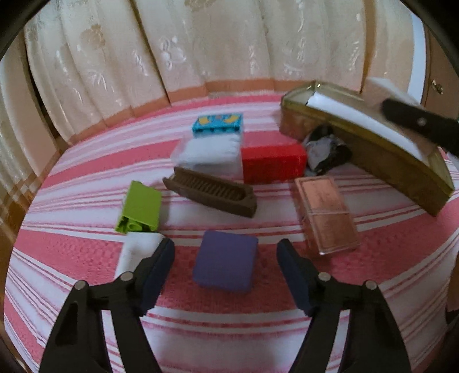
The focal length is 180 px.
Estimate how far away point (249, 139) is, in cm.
22.9
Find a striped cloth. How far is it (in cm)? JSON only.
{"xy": [196, 329], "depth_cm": 9.5}
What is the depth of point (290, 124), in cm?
20.8
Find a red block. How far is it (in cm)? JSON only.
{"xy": [265, 165], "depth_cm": 15.7}
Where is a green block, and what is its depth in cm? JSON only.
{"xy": [142, 203], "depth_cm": 13.3}
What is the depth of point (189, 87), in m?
0.327
